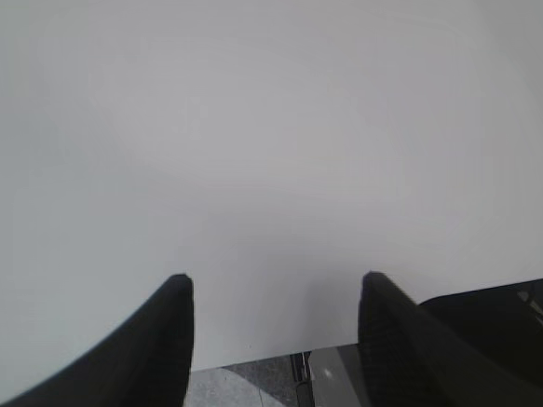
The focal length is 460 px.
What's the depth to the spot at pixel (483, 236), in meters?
0.361m
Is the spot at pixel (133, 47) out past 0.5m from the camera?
no
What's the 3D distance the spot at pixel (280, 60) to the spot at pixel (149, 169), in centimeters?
13.3cm
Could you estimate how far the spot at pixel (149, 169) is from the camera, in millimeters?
357mm
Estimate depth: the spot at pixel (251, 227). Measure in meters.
0.360m
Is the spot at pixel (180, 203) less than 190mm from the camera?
no
